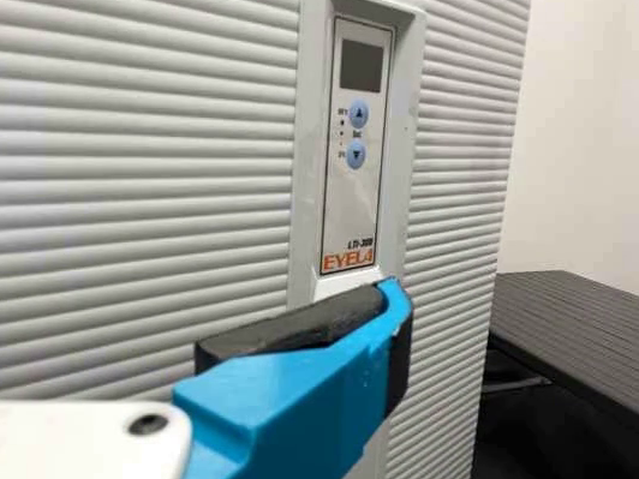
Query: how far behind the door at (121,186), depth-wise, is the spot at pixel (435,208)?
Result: 11.4 centimetres farther.
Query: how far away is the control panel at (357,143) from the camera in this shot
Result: It's roughly 24.6 centimetres from the lens.
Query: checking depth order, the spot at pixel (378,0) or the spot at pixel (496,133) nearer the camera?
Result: Going with the spot at pixel (378,0).
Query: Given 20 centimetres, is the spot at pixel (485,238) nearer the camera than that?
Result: No
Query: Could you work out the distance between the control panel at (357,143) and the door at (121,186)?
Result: Around 11.0 centimetres.
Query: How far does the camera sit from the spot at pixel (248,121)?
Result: I'd say 20.5 centimetres.
